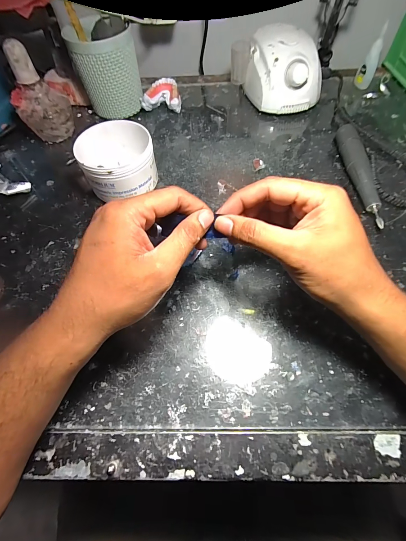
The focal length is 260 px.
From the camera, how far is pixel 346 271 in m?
0.181

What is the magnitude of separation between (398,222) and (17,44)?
523mm

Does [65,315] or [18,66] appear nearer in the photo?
[65,315]

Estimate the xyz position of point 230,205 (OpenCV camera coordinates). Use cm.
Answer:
(2.2, -5.3, 21.2)

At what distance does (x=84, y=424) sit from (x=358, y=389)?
239mm

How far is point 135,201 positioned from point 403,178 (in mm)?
375

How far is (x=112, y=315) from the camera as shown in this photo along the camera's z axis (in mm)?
172

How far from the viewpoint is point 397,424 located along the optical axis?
0.711 feet

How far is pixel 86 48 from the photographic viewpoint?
350 mm

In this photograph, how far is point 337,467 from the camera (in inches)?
8.01

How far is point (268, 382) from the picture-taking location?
0.235 meters

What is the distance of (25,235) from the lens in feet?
1.071

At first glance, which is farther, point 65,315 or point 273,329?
point 273,329

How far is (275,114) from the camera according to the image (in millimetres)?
435

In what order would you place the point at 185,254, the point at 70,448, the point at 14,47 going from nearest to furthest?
the point at 185,254, the point at 70,448, the point at 14,47

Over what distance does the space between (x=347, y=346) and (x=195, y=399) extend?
0.494 feet

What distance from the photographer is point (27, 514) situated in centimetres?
80.2

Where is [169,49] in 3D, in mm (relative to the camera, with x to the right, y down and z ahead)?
(-65, -419, 497)

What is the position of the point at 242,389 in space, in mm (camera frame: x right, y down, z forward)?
(35, 105, 232)

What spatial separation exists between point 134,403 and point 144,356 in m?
0.040

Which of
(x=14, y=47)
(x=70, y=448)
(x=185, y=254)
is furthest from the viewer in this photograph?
(x=14, y=47)

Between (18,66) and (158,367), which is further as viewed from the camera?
(18,66)

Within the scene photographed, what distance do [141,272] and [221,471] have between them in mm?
169
